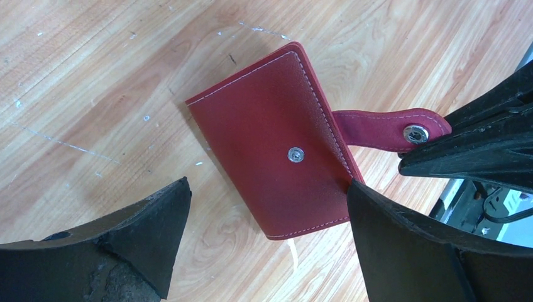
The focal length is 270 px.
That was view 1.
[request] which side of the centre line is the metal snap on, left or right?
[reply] right
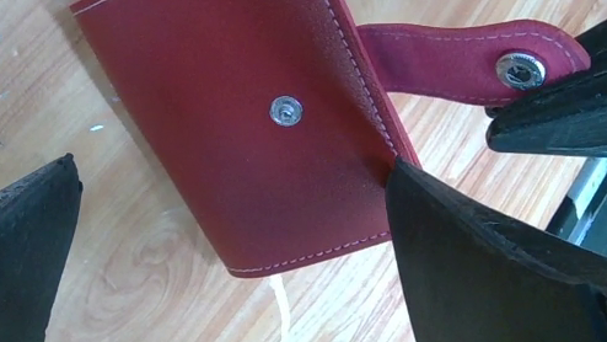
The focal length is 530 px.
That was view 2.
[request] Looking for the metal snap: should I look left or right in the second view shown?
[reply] right
